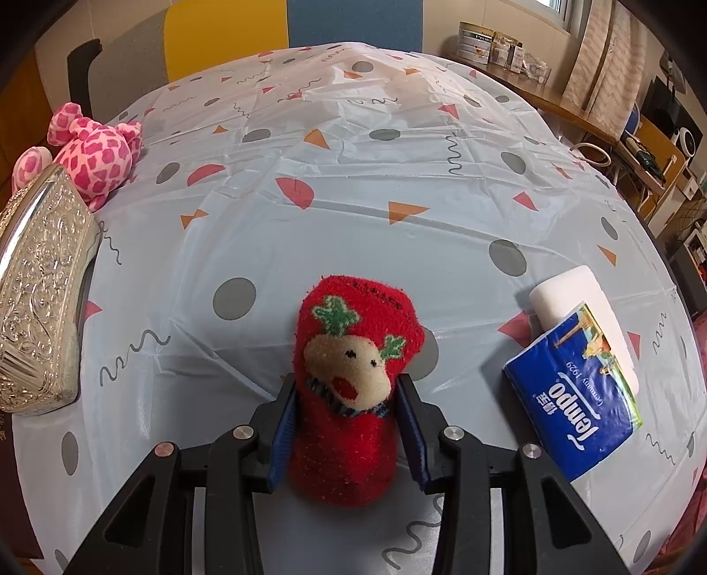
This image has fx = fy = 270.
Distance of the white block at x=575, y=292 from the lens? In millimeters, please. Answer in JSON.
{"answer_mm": 118}
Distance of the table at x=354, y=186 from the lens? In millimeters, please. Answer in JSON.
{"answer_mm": 188}
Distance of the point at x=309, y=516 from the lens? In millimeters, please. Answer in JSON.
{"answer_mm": 92}
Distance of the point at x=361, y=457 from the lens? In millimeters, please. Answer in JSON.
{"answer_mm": 89}
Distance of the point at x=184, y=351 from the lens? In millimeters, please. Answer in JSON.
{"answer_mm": 128}
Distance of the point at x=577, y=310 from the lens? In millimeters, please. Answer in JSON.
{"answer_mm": 93}
